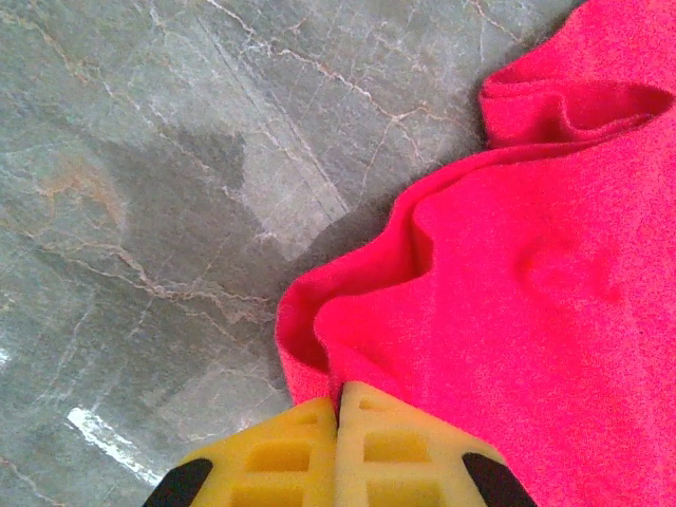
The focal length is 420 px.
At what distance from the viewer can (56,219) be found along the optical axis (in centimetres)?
10.0

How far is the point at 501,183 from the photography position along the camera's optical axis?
0.419ft

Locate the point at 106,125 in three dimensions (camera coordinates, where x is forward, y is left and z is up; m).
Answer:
(0.100, 0.055, 0.031)

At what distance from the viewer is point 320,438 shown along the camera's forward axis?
69 mm

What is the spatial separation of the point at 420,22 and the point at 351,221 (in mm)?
62

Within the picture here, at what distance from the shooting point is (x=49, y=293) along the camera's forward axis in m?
0.102

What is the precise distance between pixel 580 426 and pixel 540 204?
3.24 inches

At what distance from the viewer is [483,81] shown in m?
0.131

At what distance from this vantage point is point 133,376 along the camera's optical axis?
112 mm

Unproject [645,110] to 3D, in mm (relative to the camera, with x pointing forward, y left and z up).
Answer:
(128, -97, 45)

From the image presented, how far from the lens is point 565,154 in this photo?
0.125 metres

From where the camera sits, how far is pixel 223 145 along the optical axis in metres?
0.109

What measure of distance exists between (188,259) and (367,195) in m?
0.054

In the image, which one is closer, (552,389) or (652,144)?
(652,144)

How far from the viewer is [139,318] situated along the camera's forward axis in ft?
0.362

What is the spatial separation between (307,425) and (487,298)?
0.085 meters

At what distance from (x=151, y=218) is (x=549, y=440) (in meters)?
0.151

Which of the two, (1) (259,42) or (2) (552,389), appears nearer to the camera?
(1) (259,42)

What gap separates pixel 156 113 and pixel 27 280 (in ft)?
0.169

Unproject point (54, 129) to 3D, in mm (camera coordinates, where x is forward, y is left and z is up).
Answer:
(97, 65, 29)

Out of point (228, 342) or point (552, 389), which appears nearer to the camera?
point (228, 342)
